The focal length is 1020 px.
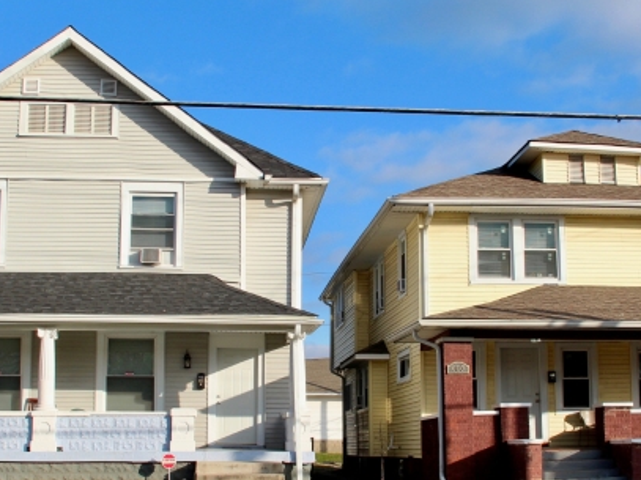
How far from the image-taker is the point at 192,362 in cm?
1990

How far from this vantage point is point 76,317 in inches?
701

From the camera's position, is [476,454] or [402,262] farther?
[402,262]

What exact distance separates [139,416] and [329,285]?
1554 centimetres

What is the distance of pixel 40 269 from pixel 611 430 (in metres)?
11.5

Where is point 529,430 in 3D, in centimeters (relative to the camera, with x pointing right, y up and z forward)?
(389, -354, 1885)

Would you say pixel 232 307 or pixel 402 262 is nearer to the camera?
pixel 232 307

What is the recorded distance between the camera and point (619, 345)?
2094cm

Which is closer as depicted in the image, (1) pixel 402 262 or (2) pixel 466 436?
(2) pixel 466 436

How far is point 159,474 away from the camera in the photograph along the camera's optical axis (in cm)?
1762

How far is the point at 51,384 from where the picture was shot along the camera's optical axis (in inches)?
704

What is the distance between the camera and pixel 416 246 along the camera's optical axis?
21.1 m

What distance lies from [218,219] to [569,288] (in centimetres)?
729

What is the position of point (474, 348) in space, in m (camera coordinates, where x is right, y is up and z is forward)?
(3.13, -2.21, 20.68)

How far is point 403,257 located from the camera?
73.9 feet

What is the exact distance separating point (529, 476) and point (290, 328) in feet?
16.1

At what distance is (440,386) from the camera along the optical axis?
731 inches

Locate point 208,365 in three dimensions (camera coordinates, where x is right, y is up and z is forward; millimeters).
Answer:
(-2176, -2454, 19897)

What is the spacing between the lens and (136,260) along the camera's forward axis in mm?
20558

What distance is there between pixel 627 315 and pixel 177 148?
9434 mm

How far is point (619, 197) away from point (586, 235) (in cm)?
103
